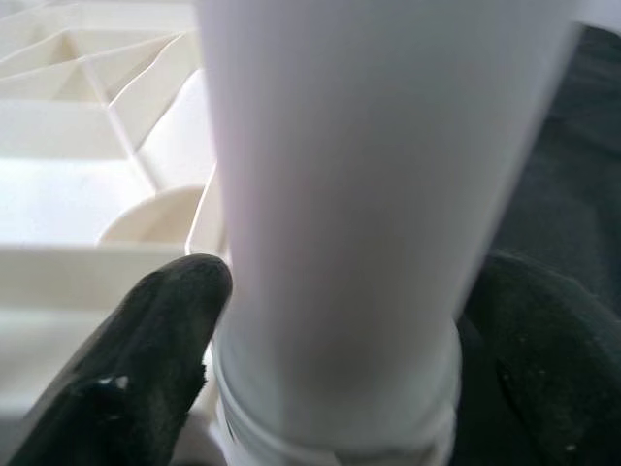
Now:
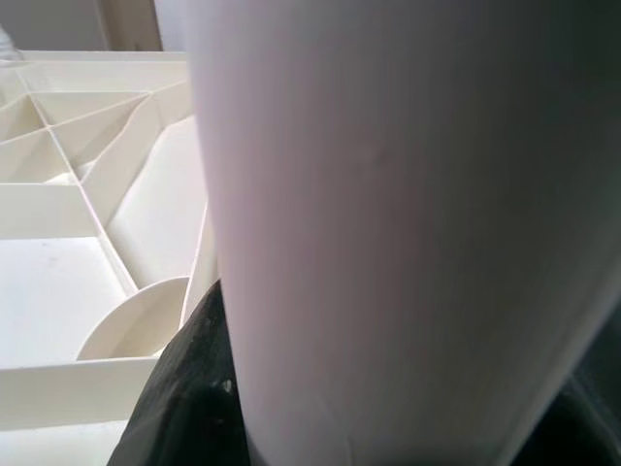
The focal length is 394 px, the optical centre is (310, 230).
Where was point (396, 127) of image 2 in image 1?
out of view
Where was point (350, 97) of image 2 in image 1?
out of view
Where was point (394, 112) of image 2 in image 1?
out of view
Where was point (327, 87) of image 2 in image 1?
out of view
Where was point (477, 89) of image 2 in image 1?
out of view
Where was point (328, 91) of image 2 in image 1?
out of view
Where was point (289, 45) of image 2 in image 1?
out of view
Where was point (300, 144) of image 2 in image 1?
out of view
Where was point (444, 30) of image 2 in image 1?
out of view
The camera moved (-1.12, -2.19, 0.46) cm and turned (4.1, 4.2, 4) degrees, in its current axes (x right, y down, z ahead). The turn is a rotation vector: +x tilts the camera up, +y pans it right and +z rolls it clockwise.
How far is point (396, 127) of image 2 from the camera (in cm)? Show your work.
Same point in image 1: out of view, so can't triangulate
Depth ≈ 4.5 cm
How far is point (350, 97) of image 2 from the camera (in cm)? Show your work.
Same point in image 1: out of view, so can't triangulate
Depth ≈ 4.5 cm
